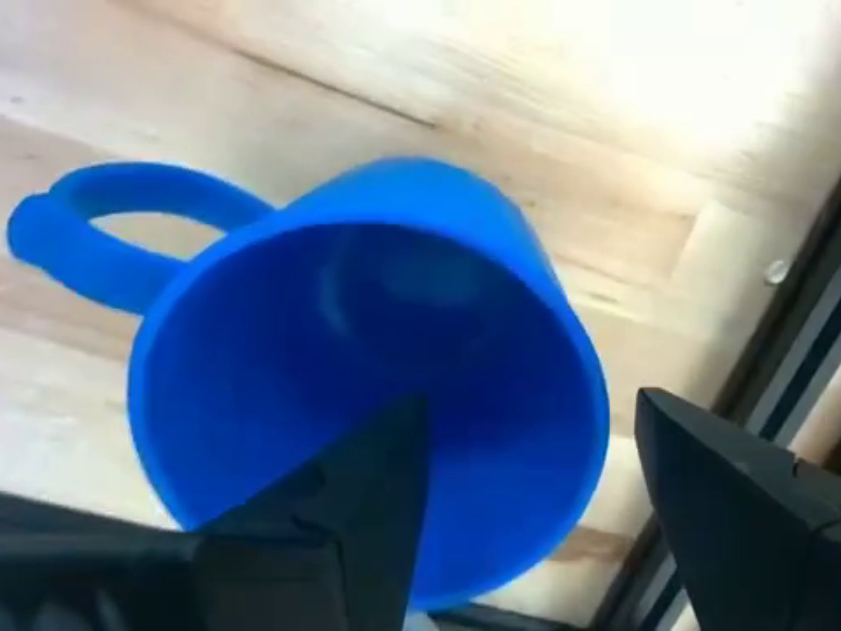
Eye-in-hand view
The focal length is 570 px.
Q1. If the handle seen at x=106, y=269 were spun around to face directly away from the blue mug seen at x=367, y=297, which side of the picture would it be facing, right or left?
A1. left

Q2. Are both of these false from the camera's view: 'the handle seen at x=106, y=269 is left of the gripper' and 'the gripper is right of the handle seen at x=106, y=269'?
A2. no

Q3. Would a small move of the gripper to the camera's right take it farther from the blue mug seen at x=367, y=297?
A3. yes

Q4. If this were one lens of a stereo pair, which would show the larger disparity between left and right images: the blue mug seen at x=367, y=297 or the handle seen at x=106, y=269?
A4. the handle

